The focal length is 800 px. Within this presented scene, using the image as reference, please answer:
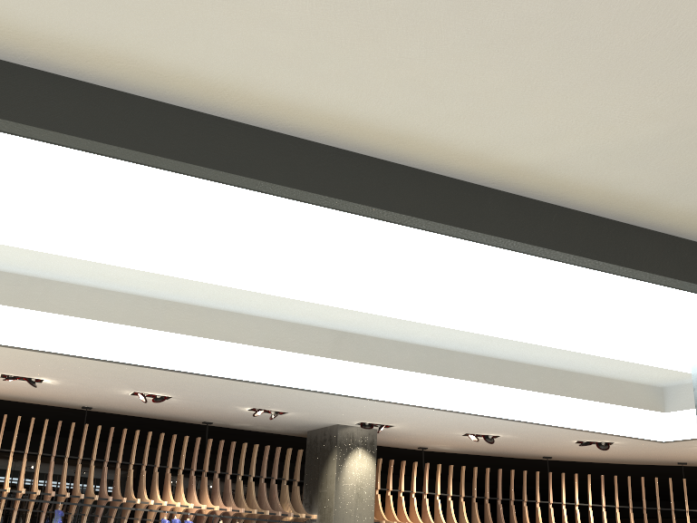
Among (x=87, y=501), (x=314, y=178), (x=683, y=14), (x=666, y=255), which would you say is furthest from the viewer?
(x=87, y=501)

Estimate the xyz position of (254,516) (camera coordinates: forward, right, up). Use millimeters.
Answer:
(11789, -1374, -3692)

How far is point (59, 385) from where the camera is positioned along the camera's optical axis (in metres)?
9.95

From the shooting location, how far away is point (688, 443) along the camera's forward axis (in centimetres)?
1125

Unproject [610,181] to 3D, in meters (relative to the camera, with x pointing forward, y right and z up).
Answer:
(3.69, 1.18, 0.36)

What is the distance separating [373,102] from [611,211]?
5.01 ft

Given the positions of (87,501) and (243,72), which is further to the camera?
(87,501)

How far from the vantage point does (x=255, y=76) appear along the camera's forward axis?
2970 mm

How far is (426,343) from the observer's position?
6.71 meters

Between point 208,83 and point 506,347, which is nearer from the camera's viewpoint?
point 208,83

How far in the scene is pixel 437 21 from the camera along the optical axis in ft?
8.56

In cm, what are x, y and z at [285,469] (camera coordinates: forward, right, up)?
(1249, -97, -319)

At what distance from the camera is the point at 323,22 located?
264 cm

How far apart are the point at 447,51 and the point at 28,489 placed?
1679 cm

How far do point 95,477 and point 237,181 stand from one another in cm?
1598

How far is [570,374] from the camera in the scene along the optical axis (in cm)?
740

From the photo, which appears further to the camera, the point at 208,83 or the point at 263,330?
the point at 263,330

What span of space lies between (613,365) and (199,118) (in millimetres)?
5039

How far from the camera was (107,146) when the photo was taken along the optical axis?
3043mm

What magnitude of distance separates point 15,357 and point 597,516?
810 inches

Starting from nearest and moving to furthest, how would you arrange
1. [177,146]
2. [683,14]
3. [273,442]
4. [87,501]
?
[683,14] → [177,146] → [87,501] → [273,442]

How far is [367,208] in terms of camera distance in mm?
3502

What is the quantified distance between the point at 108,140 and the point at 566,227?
7.21 ft
